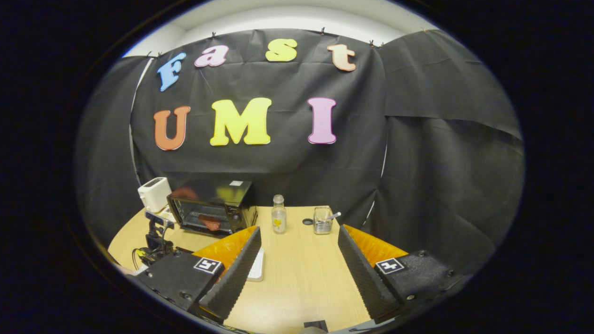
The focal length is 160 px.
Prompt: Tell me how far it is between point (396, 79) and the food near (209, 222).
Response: Roughly 132.7 centimetres.

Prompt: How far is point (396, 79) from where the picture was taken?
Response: Close to 64.0 centimetres.

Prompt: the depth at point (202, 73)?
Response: Looks like 65.0 centimetres.

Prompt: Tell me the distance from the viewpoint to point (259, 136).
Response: 80.7 centimetres, roughly.

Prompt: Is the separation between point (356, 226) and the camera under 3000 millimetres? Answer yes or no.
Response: yes

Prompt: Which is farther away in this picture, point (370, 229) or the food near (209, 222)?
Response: Probably point (370, 229).

